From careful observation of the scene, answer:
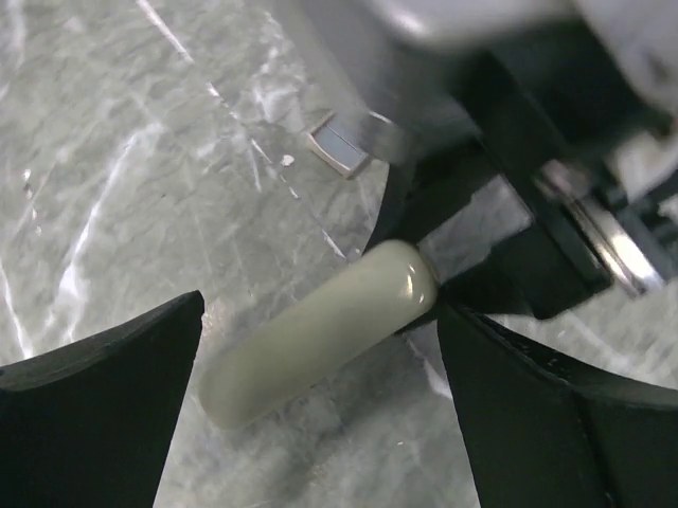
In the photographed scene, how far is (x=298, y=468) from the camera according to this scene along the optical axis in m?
0.192

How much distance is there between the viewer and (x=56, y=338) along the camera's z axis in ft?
0.619

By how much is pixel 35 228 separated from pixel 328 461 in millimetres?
179

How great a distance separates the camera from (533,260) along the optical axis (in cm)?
9.7

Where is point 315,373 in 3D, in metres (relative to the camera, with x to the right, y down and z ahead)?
(-0.008, 0.043, 0.152)

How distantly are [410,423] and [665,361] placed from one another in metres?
0.152

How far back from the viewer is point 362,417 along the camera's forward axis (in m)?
0.201

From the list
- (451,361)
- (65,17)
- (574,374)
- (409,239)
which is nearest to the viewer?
(574,374)

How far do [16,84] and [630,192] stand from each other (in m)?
0.268

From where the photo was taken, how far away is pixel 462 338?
0.124 meters

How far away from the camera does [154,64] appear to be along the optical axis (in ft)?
0.730

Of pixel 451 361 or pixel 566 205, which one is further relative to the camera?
pixel 451 361

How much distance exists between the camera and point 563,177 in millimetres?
89

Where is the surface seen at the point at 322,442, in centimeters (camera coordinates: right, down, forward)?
(-0.7, 8.8, 19.6)

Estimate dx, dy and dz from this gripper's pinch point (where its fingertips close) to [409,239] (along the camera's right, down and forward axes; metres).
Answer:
(0.037, -0.025, 0.029)

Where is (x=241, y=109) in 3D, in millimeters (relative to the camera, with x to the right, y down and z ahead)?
(-52, -80, 224)

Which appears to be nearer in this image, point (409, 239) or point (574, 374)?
point (574, 374)

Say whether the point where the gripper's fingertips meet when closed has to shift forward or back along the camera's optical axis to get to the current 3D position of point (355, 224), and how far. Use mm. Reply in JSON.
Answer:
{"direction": "forward", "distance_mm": 71}

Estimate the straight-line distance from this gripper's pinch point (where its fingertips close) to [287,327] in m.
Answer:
0.015

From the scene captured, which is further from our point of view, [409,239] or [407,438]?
[407,438]

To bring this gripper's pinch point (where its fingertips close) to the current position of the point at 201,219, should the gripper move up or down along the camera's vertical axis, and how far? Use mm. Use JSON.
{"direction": "up", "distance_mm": 36}

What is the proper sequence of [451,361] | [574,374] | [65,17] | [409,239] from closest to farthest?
1. [574,374]
2. [451,361]
3. [409,239]
4. [65,17]

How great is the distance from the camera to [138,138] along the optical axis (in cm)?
21.3

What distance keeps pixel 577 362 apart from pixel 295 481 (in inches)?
5.85

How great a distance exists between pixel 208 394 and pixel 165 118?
14.4cm

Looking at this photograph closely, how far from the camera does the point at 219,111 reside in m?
0.222

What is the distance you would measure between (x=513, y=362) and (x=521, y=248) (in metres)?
0.027
